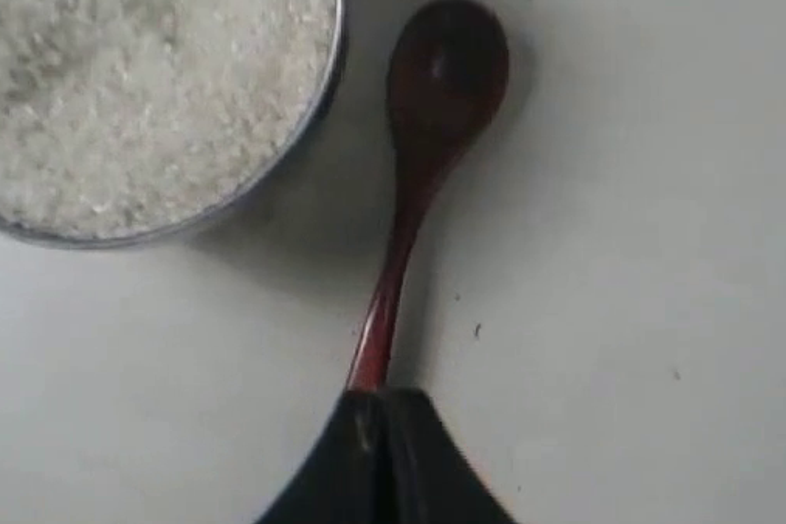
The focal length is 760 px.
Operator: Please find the distance between the spoon at column 448, row 67 and the gripper's fingertips.
A) 0.238 m
B) 0.156 m
Robot: B)
